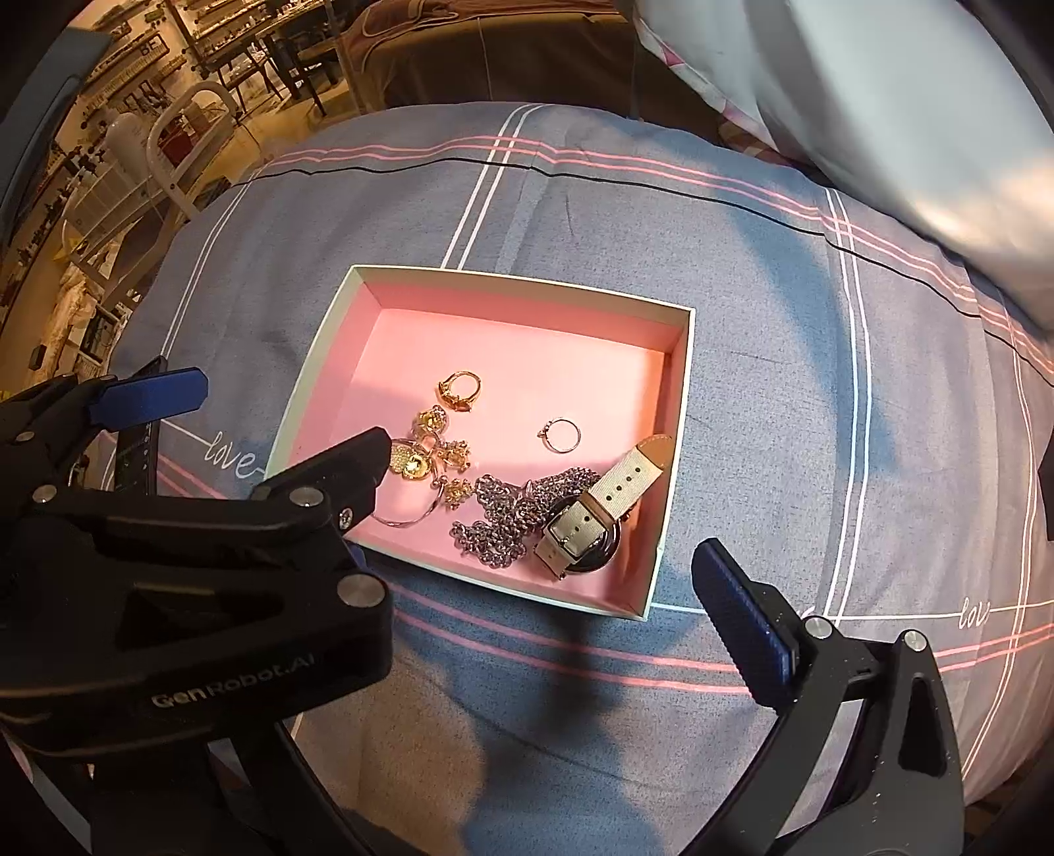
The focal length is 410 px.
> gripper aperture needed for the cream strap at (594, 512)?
Close to 1.6 centimeters.
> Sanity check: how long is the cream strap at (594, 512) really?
Probably 7.7 centimeters.
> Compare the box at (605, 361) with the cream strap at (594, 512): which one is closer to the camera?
The cream strap, by the look of it.
